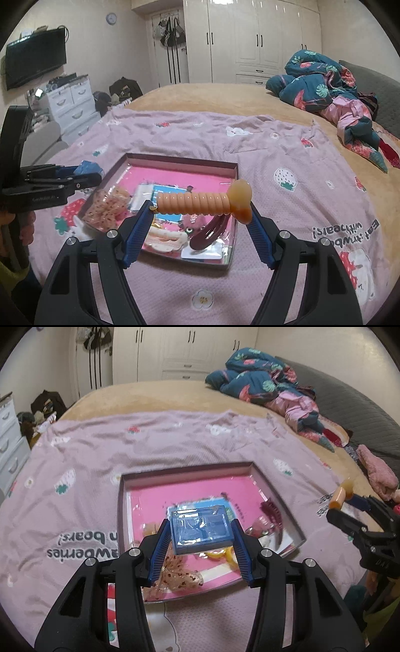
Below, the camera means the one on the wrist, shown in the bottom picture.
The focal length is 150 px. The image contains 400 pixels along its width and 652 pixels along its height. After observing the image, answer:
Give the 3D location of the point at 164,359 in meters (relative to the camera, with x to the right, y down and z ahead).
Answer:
(-0.548, -1.942, 1.716)

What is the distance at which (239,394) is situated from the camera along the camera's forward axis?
97.3cm

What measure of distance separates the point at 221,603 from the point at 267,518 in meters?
0.166

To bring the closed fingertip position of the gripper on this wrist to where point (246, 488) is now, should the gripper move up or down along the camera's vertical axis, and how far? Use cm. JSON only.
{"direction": "up", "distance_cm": 2.9}

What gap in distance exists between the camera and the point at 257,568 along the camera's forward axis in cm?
6.8

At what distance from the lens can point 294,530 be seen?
0.253 metres

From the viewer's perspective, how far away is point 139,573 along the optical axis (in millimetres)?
64

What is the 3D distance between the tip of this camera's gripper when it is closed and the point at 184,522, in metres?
0.032

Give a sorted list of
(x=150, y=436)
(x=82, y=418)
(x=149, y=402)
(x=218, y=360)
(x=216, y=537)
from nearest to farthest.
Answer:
(x=216, y=537) → (x=150, y=436) → (x=82, y=418) → (x=149, y=402) → (x=218, y=360)

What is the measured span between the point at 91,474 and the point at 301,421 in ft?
3.100

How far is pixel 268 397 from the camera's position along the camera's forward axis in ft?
2.901

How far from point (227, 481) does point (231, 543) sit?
0.254 meters

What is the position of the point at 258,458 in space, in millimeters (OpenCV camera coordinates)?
(170, -81, 418)

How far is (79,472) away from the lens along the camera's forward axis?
0.279 m

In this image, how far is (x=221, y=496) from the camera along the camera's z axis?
1.035 feet

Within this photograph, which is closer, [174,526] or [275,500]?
[174,526]

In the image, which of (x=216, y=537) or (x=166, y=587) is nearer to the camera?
(x=216, y=537)

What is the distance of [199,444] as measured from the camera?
415 millimetres

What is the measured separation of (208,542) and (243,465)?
29.4cm

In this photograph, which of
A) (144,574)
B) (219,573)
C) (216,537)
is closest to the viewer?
(144,574)

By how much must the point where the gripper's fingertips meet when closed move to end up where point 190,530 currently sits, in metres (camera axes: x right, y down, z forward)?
(-0.006, -0.006, -0.031)

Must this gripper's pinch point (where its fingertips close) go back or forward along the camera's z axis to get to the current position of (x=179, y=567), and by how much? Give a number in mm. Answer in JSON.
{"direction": "forward", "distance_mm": 57}

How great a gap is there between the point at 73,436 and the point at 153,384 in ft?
3.223

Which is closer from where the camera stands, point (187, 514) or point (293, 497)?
point (187, 514)

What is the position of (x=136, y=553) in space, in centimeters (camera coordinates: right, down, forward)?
(-3.5, 3.7, 7.5)

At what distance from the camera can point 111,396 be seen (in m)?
0.794

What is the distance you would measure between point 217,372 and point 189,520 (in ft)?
4.541
